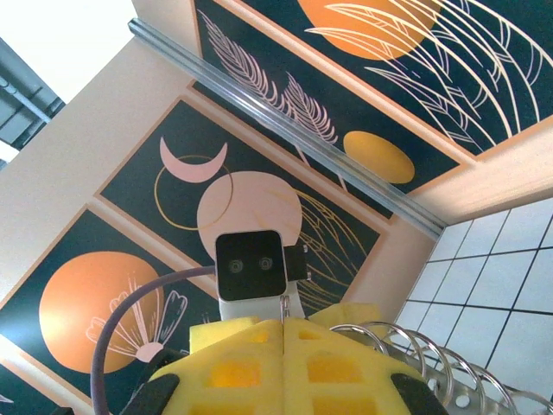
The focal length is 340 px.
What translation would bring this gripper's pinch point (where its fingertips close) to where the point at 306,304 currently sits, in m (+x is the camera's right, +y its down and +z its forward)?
(0.068, 0.183, 0.700)

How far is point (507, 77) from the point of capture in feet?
1.428

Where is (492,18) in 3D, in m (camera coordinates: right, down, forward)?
(0.249, -0.221, 0.388)

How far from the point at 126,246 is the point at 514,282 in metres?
0.745

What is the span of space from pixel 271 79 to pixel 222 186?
0.888 ft

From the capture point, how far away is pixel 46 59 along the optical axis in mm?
1811

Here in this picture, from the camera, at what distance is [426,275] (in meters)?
0.742

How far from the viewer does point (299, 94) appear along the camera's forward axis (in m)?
0.742

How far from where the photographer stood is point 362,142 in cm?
75.4

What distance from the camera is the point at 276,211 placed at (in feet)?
2.731

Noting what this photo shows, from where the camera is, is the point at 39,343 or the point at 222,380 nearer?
the point at 222,380

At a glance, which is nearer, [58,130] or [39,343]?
[39,343]

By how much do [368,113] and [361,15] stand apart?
20.7cm

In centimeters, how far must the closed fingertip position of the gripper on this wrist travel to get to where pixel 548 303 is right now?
47.0

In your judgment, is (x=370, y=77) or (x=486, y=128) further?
(x=370, y=77)

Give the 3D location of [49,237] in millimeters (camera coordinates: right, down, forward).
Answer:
(-509, 59, 759)

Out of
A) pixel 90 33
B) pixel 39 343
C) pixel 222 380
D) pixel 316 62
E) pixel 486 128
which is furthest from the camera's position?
pixel 90 33

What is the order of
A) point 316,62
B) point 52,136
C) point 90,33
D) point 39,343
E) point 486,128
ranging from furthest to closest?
point 90,33 > point 52,136 > point 39,343 > point 316,62 > point 486,128

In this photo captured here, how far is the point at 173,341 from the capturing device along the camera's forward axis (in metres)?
0.747

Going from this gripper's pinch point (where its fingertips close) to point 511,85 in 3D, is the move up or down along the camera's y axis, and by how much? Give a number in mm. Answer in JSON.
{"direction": "up", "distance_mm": 199}

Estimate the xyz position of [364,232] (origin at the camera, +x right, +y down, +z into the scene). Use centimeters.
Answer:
(21.7, 5.2, 84.3)

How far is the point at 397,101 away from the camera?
58.7 cm

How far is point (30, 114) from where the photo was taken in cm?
264.6

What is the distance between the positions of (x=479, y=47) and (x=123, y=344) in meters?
0.828

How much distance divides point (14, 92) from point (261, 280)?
3.020 m

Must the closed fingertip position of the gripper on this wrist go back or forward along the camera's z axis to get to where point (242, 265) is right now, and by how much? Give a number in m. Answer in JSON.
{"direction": "forward", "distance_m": 0.116}

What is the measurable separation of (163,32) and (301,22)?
1.506ft
